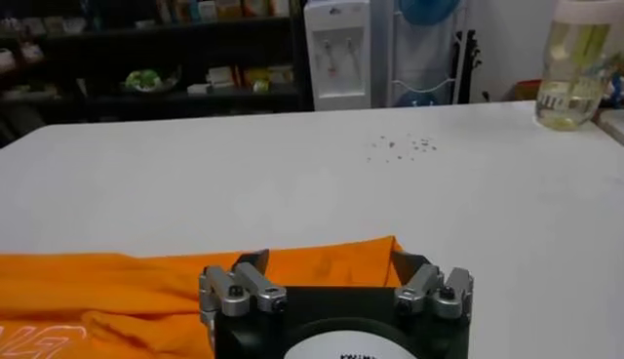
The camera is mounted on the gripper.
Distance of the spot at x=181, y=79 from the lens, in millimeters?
The depth is 2068 mm.
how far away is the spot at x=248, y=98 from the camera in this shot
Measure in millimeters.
Somewhere near 1799 mm.
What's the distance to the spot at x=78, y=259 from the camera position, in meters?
The camera is 0.392 m from the spot at x=78, y=259.
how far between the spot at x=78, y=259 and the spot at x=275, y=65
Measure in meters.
approx 1.710 m
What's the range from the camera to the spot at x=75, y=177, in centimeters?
Its depth is about 58.0 cm.
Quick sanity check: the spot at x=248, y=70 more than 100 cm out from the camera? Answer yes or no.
yes
